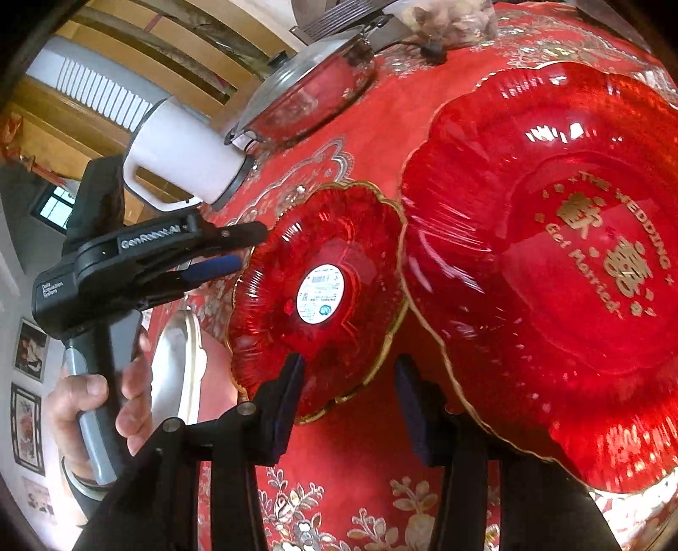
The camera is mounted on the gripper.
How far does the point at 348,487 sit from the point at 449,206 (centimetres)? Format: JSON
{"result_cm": 15.7}
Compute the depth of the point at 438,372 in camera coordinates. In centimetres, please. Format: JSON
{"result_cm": 11.6}
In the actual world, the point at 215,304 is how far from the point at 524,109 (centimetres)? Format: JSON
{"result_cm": 35.4}
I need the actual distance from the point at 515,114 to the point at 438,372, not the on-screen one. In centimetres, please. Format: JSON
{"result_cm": 14.8}
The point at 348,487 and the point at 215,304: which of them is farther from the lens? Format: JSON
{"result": "point at 215,304"}
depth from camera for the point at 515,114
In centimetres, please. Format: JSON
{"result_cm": 9.7}
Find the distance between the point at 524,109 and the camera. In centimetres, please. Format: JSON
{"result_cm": 9.2}
